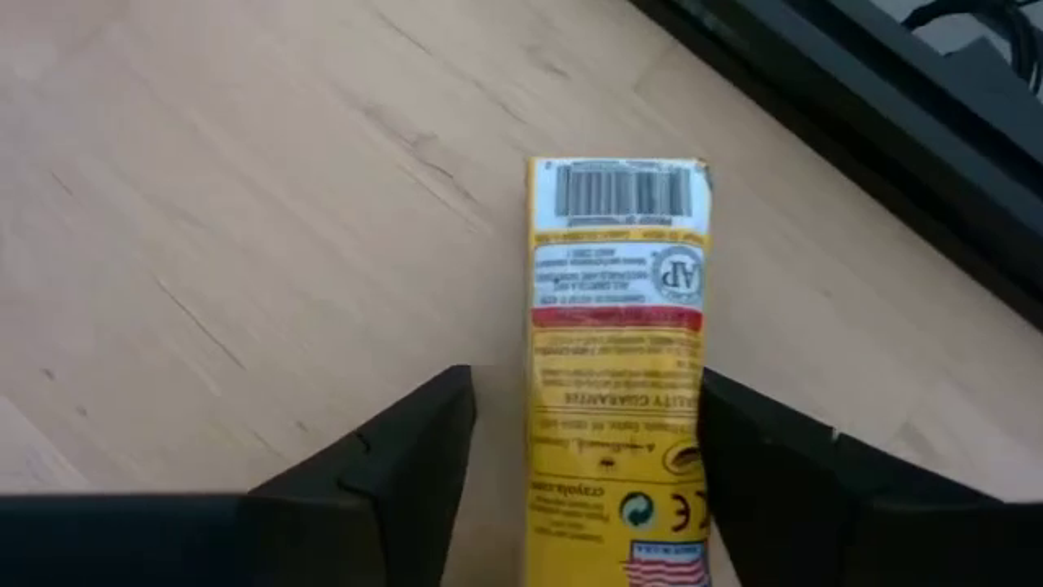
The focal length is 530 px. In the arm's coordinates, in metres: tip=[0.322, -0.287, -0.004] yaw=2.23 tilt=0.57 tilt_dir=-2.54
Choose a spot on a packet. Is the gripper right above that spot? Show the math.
Packet: at (616, 524)
Spot straight below the gripper: (574, 385)
Offset right in the image ≈ 0.003 m
Offset up in the image ≈ -0.021 m
Image right, in the arm's axes = (cos(yaw), sin(yaw)) = (cos(2.23), sin(2.23)) = (-0.612, 0.790)
Image up, in the arm's axes = (-sin(yaw), cos(yaw)) = (-0.790, -0.612)
Move = offset right × image right + offset up × image up = 0.003 × (-0.612, 0.790) + (-0.021) × (-0.790, -0.612) = (0.015, 0.015) m
New position = tip + move = (0.322, -0.287) + (0.015, 0.015) = (0.337, -0.272) m
Length of the move = √(0.015² + 0.015²) = 0.021 m
Lined up (within 0.02 m)? 0.021 ≥ 0.02, so no
